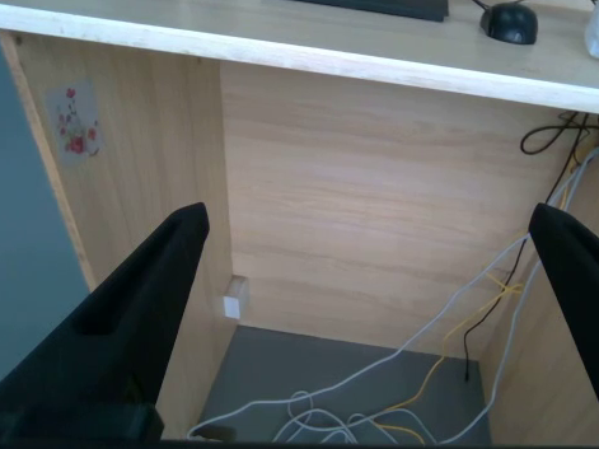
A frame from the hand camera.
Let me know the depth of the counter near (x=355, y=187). About 0.909 meters.
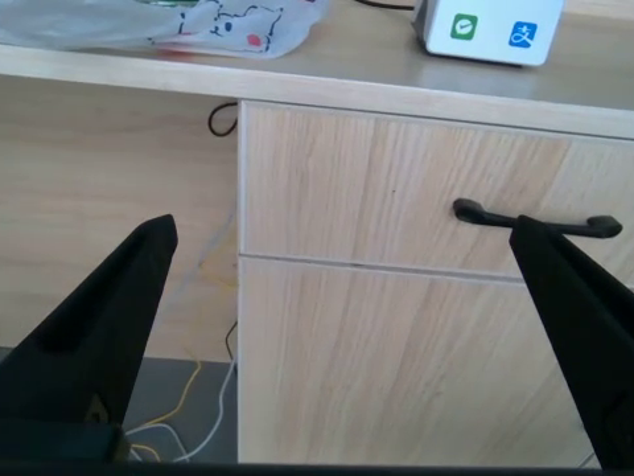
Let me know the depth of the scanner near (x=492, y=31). About 0.331 meters.
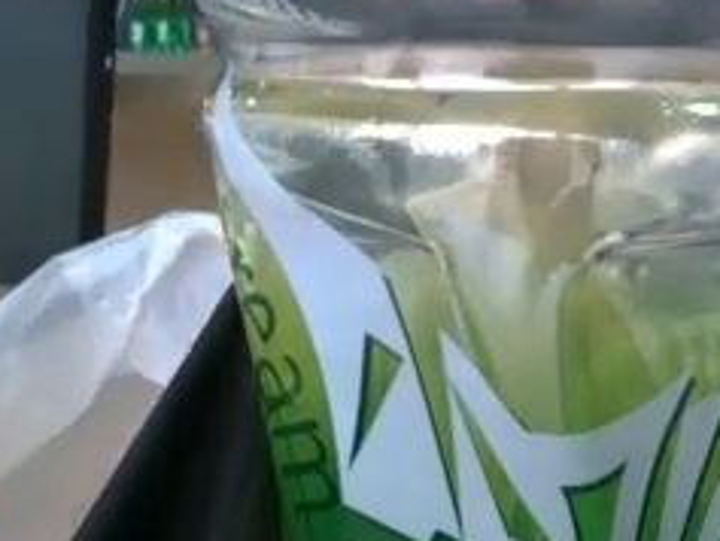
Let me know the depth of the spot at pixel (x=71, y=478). About 0.347 meters.
